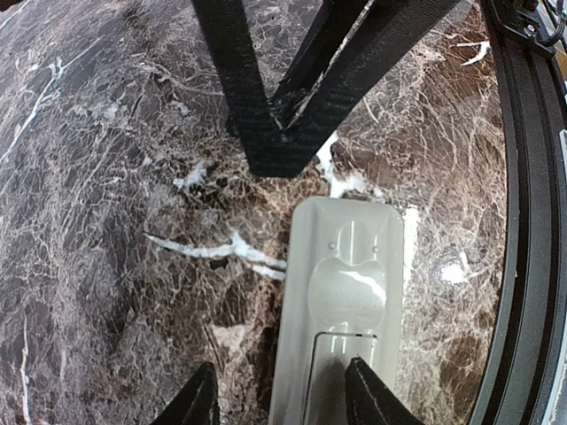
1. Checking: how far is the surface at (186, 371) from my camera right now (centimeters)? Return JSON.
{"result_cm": 12.0}
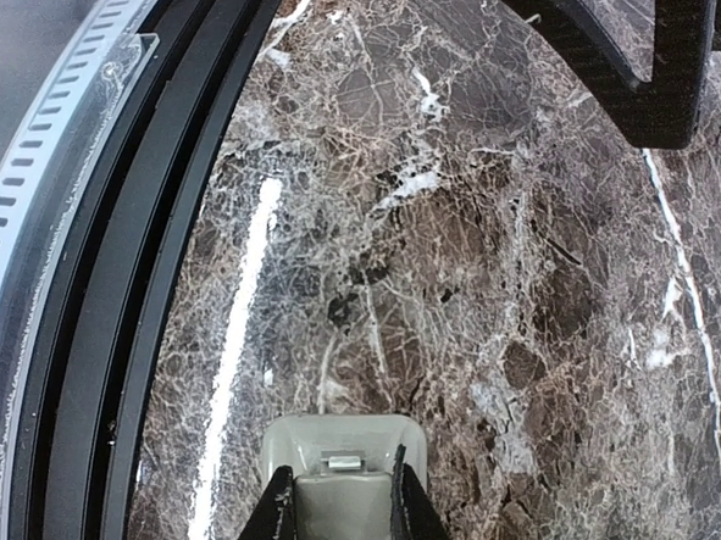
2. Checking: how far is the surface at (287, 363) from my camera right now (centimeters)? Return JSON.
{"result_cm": 13.7}
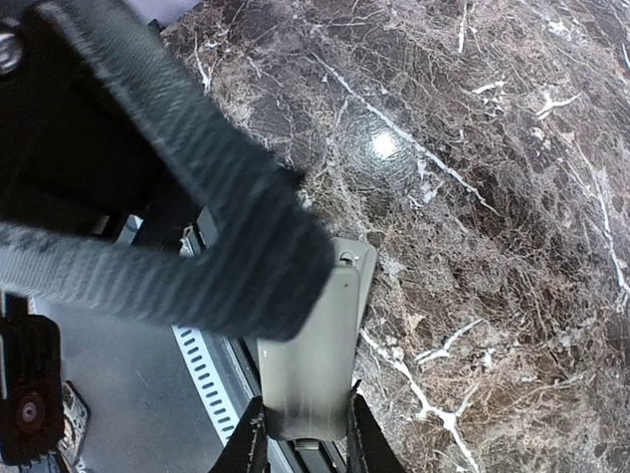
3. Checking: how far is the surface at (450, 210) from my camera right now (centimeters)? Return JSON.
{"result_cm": 30.1}
